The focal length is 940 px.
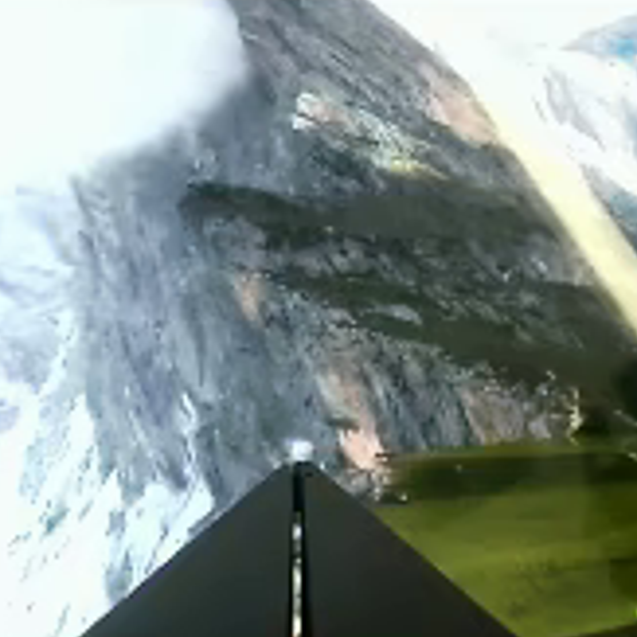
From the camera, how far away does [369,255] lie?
0.58m

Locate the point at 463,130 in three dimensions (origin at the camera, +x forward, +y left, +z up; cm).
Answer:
(64.0, -9.7, 12.6)

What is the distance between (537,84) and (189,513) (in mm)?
397

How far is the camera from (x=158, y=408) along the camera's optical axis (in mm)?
504

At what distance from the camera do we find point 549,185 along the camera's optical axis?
638mm

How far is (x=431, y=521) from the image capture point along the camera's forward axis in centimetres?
49.9

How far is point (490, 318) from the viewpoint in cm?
58.0

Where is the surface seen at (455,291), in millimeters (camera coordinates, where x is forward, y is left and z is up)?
(583, -84, 17)

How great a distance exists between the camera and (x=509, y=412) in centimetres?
55.3

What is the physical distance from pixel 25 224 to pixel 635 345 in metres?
0.38

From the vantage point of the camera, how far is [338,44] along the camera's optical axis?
0.65m

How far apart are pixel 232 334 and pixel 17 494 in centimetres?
14.7

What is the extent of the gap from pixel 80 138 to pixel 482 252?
0.26 m

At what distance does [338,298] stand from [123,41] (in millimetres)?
221

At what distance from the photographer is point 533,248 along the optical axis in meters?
0.61

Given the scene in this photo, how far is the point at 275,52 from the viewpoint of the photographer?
0.63 meters

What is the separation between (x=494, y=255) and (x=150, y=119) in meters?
0.23

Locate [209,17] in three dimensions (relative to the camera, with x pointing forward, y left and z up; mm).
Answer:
(628, 73, 201)
